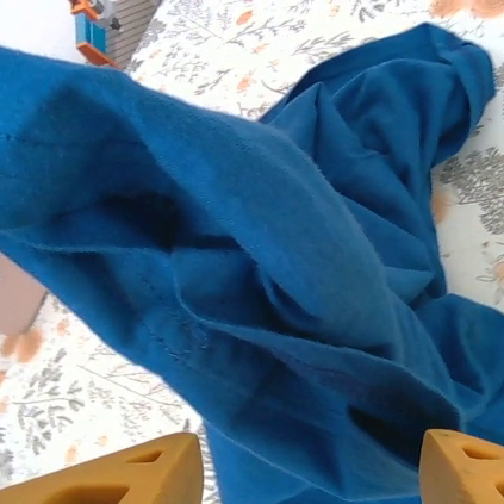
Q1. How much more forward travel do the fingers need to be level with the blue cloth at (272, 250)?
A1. 1.9 centimetres

